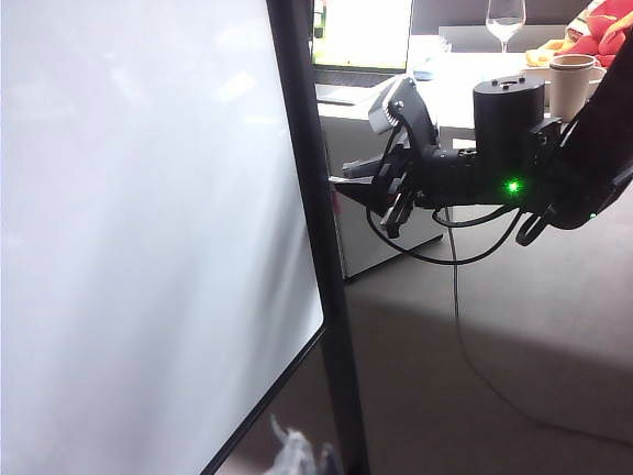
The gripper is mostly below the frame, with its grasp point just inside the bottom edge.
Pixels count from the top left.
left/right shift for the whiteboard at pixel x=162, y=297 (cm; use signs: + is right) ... -15
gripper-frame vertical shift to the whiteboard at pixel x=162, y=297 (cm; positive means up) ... -13
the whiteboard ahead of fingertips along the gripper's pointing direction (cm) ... 26
